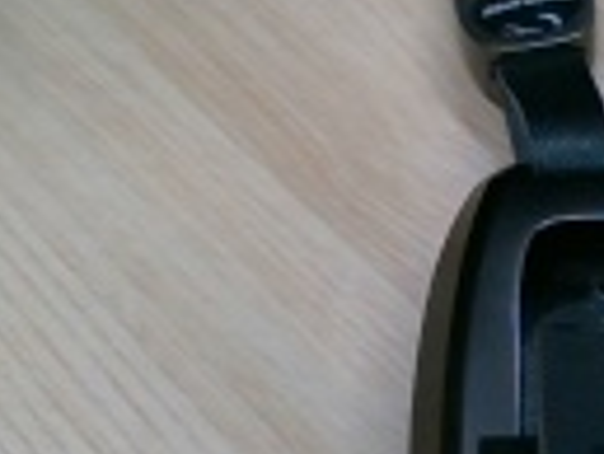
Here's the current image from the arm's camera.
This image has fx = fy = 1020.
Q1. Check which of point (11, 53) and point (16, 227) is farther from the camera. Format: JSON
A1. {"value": "point (11, 53)"}

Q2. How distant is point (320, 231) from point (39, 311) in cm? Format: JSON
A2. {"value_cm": 3.7}

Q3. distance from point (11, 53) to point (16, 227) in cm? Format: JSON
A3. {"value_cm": 3.6}

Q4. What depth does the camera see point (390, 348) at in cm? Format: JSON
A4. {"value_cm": 12.6}

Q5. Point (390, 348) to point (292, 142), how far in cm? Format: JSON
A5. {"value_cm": 3.9}

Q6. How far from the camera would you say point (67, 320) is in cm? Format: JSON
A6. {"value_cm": 13.8}

